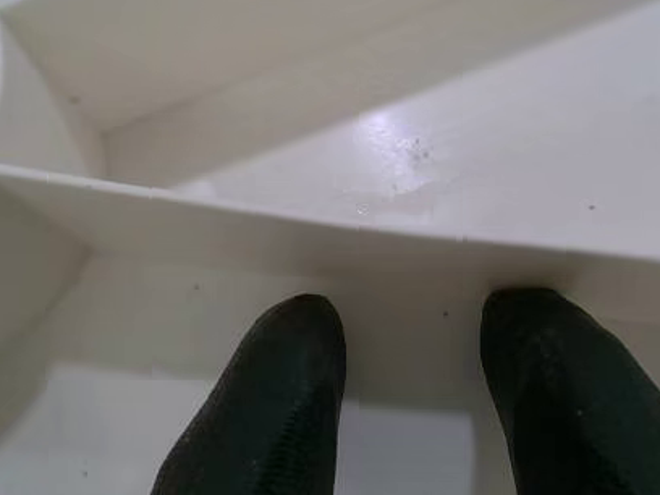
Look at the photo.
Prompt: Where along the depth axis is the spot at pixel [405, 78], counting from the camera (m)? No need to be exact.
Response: 0.13

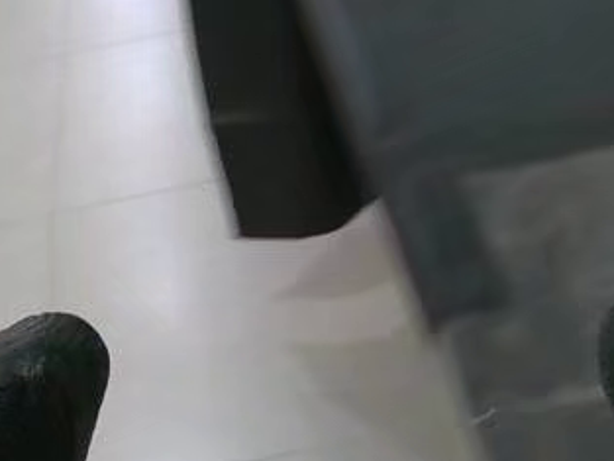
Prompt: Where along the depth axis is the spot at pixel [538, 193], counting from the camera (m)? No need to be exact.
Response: 0.22

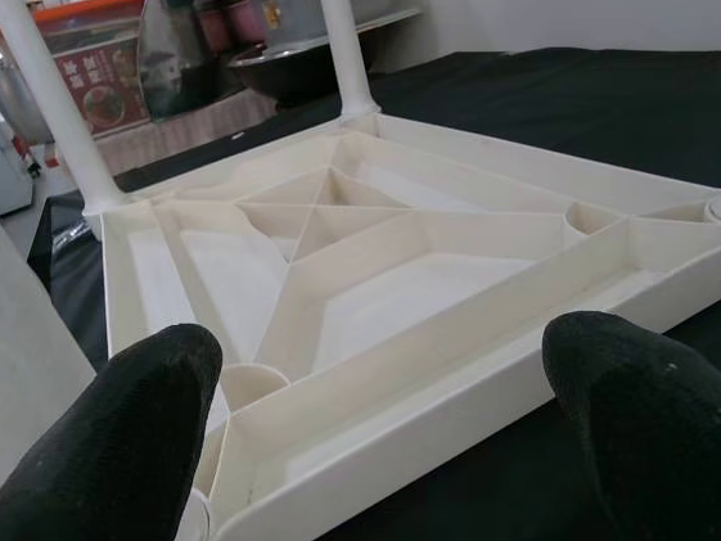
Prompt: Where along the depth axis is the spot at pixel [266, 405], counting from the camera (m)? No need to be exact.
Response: 0.19

